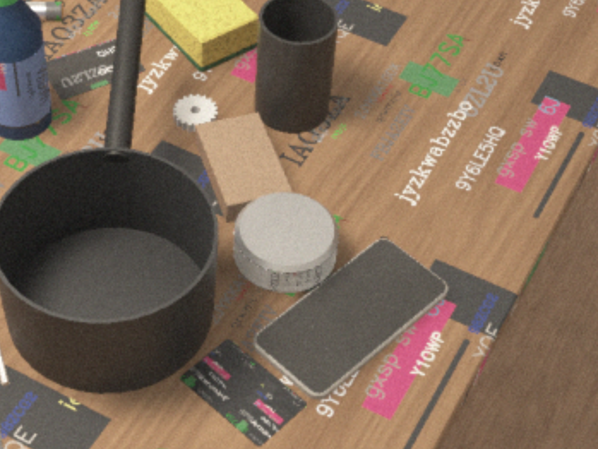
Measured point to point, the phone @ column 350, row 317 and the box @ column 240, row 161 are 176 millimeters apart.
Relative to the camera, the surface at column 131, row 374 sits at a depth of 945 millimeters.
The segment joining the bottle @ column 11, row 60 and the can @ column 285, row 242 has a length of 274 millimeters.
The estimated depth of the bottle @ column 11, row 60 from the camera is 1053 millimeters.
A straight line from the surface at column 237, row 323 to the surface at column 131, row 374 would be 106 millimeters long.
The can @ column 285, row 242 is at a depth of 1022 millimeters.
